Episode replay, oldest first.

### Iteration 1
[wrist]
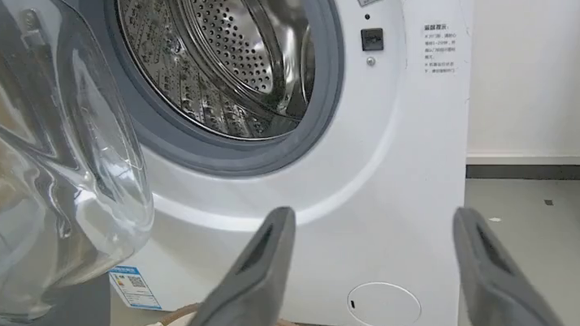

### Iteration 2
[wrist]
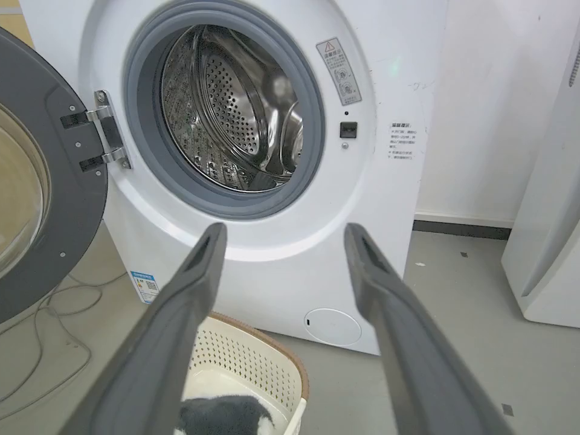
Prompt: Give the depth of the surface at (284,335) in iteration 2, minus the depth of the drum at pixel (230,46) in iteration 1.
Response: -15.7 cm

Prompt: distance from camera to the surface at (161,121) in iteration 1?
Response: 60.0 cm

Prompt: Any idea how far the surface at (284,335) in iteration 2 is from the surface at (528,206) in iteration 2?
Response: 62.6 cm

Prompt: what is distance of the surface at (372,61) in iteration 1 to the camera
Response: 41.4 cm

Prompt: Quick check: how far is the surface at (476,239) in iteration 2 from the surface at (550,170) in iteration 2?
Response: 38.2 cm

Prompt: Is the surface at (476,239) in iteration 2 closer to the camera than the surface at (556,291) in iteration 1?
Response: No

